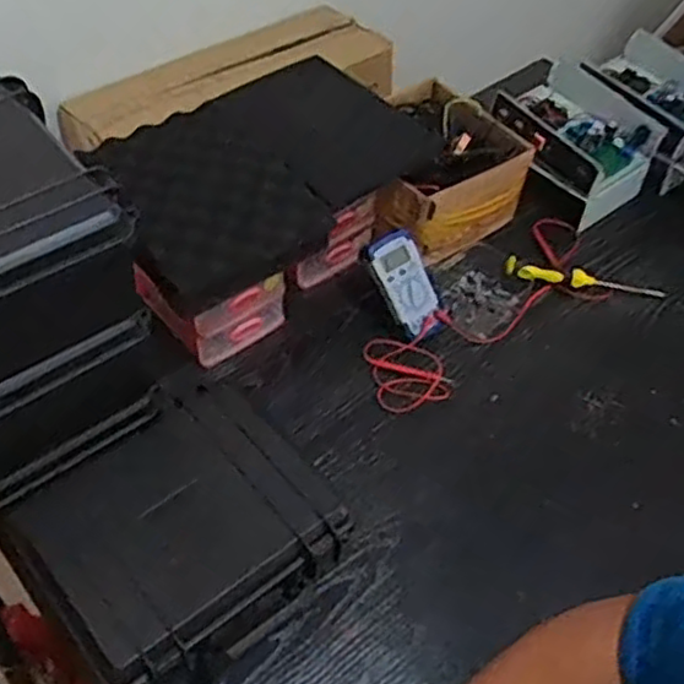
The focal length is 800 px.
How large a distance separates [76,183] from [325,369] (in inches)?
18.10

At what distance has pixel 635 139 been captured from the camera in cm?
124.6

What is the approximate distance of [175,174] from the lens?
0.892m

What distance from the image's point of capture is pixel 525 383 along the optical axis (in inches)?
40.98

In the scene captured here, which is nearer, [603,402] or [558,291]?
[603,402]

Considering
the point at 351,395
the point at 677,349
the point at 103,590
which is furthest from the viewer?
the point at 677,349

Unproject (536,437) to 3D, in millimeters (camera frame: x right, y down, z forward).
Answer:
(237, 117, 1001)

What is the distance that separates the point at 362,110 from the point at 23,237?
1.958 feet

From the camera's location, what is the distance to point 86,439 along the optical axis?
2.629ft

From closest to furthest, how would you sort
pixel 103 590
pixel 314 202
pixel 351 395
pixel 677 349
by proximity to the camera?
pixel 103 590, pixel 314 202, pixel 351 395, pixel 677 349

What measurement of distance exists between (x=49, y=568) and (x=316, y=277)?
526mm

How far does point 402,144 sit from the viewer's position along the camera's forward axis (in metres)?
1.112

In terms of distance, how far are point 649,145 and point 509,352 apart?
17.03 inches

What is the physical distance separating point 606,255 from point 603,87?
27.6 cm

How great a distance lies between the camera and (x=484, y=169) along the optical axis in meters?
1.121

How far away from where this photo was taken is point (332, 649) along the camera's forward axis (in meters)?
0.797

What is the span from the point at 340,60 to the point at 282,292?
0.769 m

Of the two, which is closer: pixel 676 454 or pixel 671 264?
pixel 676 454

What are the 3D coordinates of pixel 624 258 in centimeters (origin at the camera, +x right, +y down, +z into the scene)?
(40.1, -11.9, 117.5)

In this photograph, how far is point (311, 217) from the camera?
2.877ft

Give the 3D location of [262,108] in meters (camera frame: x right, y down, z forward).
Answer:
(-0.114, -0.333, 1.143)

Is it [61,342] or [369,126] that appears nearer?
[61,342]

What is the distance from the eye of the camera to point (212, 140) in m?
0.910
